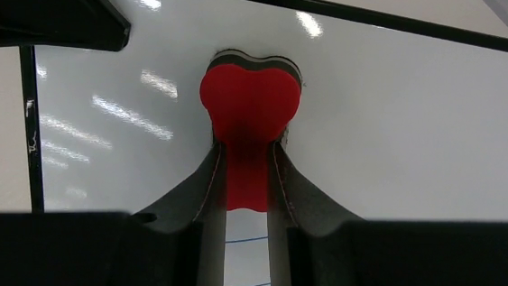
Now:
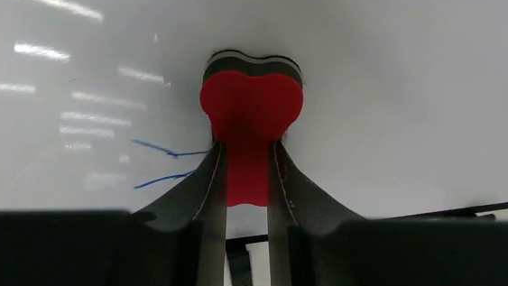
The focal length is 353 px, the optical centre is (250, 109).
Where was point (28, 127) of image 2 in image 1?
out of view
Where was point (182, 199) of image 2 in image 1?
on the gripper
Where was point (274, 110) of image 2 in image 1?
moved
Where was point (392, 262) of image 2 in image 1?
on the gripper
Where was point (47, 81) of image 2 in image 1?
hidden
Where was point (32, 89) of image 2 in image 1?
hidden
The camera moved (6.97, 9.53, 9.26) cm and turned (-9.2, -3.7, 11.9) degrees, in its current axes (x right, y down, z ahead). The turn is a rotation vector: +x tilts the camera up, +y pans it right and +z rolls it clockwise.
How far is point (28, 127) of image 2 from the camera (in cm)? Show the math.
In image 1: out of view, so can't triangulate
Depth by eye: about 17.4 cm
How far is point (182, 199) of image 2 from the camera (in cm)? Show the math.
In image 1: it moves with the camera, so can't triangulate
Depth by eye: about 8.6 cm
